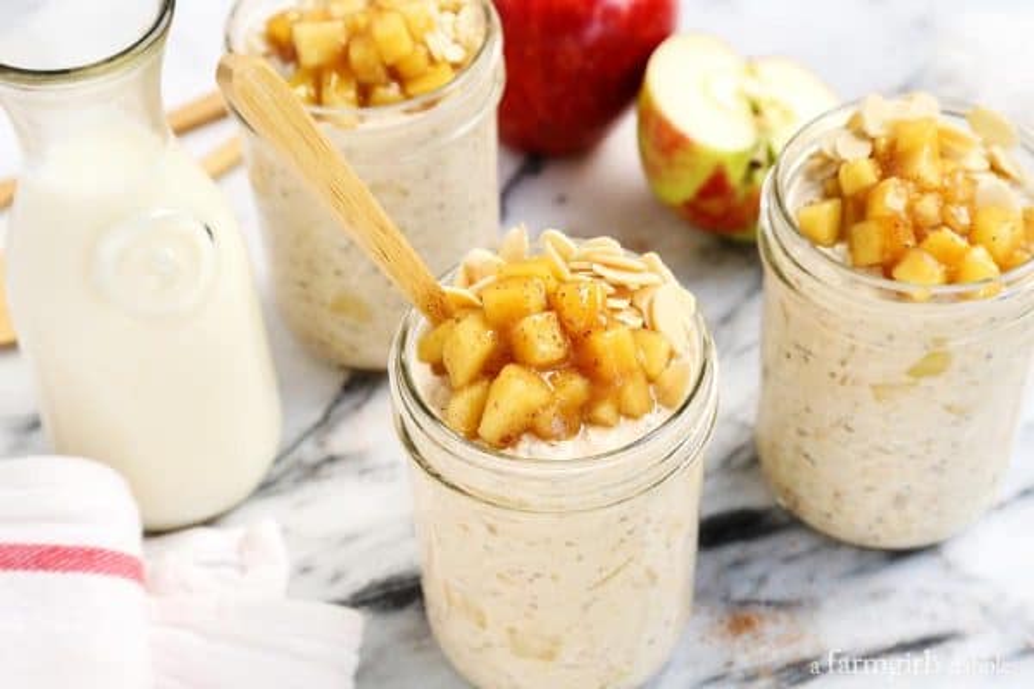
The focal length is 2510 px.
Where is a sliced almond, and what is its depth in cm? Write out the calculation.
Location: (626, 276)
Edge pixels: (593, 271), (662, 281)
Size in pixels = sqrt((662 - 593)^2 + (281 - 271)^2) = 70 px
Real size: about 1.7 cm
Distance from the camera = focal length * real size / size in pixels = 2510 * 1.7 / 70 = 61.0 cm
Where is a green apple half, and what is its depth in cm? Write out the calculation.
Location: (719, 128)
Edge pixels: (686, 217), (743, 57)
Size in pixels = sqrt((743 - 686)^2 + (217 - 57)^2) = 170 px
Real size: about 5.2 cm
Distance from the camera = focal length * real size / size in pixels = 2510 * 5.2 / 170 = 76.8 cm
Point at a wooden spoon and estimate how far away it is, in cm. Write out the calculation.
Location: (328, 176)
Edge pixels: (224, 55), (445, 317)
Size in pixels = sqrt((445 - 224)^2 + (317 - 55)^2) = 343 px
Real size: about 8.0 cm
Distance from the camera = focal length * real size / size in pixels = 2510 * 8.0 / 343 = 58.5 cm
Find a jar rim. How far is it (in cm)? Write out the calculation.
Location: (545, 464)
Edge pixels: (407, 409), (714, 419)
Size in pixels = sqrt((714 - 407)^2 + (419 - 409)^2) = 307 px
Real size: about 7.2 cm
Distance from the camera = focal length * real size / size in pixels = 2510 * 7.2 / 307 = 58.9 cm
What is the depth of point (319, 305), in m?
0.73
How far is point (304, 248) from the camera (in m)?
0.72
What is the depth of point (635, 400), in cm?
59.0
